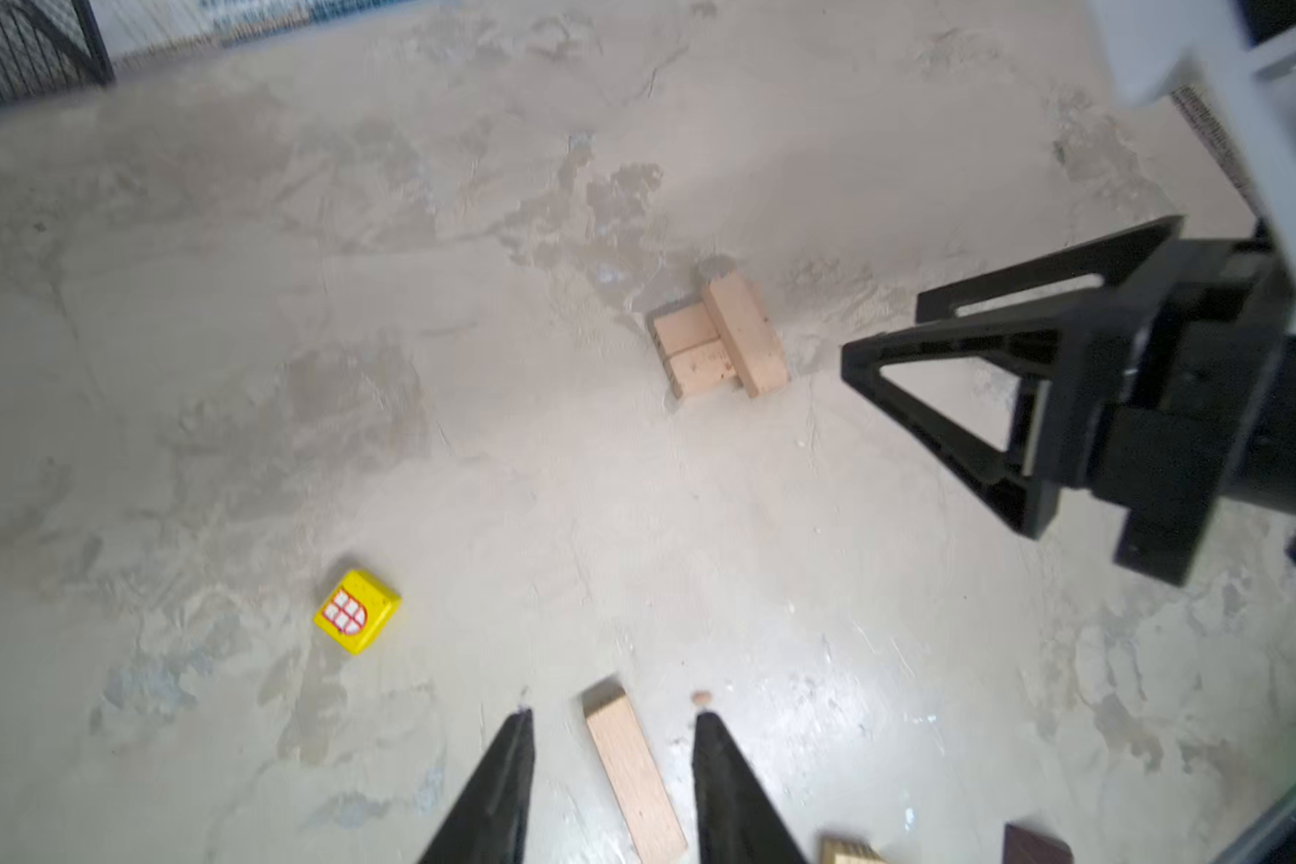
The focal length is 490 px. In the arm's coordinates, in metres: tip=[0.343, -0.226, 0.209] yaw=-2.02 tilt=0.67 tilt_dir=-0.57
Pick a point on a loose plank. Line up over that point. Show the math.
Loose plank: at (634, 776)
Where the gripper would land: (577, 576)
Offset right in the picture: about 0.030 m
Offset up in the picture: about -0.092 m
Picture right, in the arm's axes = (cos(yaw), sin(yaw)) = (cos(-2.02), sin(-2.02)) = (-0.434, -0.901)
Picture up, in the arm's axes = (-sin(yaw), cos(yaw)) = (0.901, -0.434)
Move = offset right * picture right + offset up * picture up = 0.030 * (-0.434, -0.901) + (-0.092) * (0.901, -0.434) = (-0.096, 0.013) m
New position = tip + move = (0.343, -0.226) + (-0.096, 0.013) = (0.247, -0.213) m
Distance to move = sqrt((-0.096)^2 + 0.013^2) = 0.097 m
Lined up already (within 0.02 m)? 0.097 >= 0.02, so no
